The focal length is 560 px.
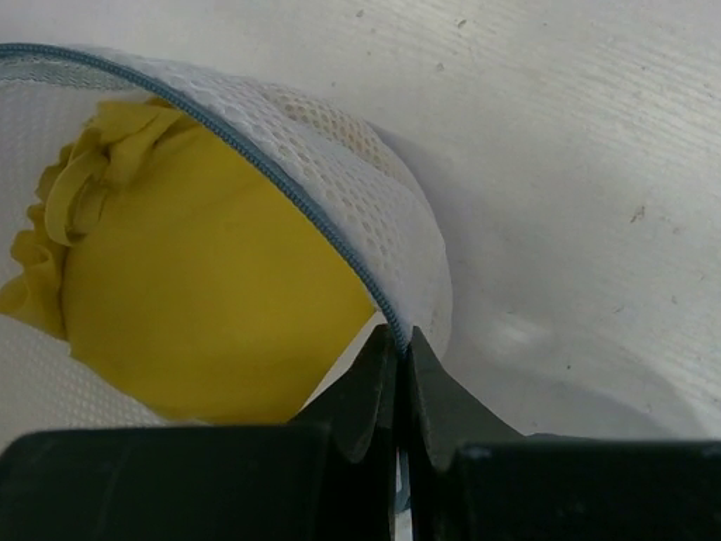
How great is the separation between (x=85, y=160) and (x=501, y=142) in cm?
14.9

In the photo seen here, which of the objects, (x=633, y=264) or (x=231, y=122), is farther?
(x=633, y=264)

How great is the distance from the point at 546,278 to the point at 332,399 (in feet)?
0.485

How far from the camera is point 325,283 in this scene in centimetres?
21.0

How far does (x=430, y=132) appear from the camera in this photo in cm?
22.6

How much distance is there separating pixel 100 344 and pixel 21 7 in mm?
207

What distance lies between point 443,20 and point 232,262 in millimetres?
125

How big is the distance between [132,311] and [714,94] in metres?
0.223

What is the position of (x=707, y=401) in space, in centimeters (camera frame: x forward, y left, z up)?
(20.3, -13.3, -5.0)

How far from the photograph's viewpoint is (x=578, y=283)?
0.213 m

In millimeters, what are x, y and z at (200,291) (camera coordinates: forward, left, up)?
(208, 58, -8)

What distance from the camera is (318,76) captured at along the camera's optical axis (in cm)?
24.1

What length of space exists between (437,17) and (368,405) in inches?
7.00

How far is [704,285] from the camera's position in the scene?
19.5cm

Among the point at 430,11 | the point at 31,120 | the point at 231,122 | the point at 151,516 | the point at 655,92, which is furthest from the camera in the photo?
the point at 430,11

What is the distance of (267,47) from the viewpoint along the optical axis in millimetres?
248

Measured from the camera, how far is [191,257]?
0.674 feet

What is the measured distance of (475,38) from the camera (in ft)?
0.694

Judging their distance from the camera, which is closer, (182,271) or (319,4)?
(182,271)

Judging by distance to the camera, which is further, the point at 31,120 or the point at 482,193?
the point at 482,193

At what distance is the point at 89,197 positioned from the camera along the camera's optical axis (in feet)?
0.639

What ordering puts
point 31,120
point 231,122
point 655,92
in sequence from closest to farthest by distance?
point 231,122 → point 31,120 → point 655,92

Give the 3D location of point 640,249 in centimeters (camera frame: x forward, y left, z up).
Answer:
(20.2, -10.6, 0.8)
